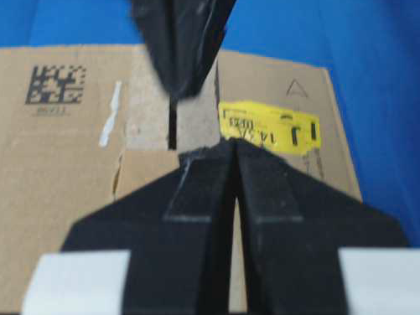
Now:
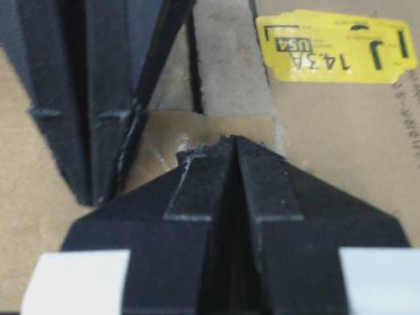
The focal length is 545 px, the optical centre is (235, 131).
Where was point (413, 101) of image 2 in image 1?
[315, 168]
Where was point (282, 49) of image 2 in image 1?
[233, 124]
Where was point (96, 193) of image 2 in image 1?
moved
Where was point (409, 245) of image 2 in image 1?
on the gripper
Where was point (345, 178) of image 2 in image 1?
hidden
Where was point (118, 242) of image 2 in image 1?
on the gripper
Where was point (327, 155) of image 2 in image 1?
hidden
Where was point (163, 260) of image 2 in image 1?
on the gripper
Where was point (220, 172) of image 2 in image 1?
on the gripper
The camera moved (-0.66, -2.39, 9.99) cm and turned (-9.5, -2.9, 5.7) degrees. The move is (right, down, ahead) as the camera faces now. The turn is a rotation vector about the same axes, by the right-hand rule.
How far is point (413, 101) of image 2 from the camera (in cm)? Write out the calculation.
Match in image 1: (315, 168)
Lens distortion: small
Without the rotation = (315, 168) rotated by (9.5, 2.9, -5.7) degrees = (343, 68)
Parallax in x = 343 - 413 = -70 px
Pixels from centre = 343 - 235 = 108 px
Depth = (focal length * move right - pixels from centre * move ahead) / parallax = (545 * (-0.66) - 108 * 9.99) / (-70) = (-359.7 - 1078.92) / (-70) = -1438.62 / (-70) = 20.6 cm
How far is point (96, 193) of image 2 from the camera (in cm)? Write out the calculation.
Match in image 1: it moved, so can't triangulate
Estimated depth: about 14.0 cm
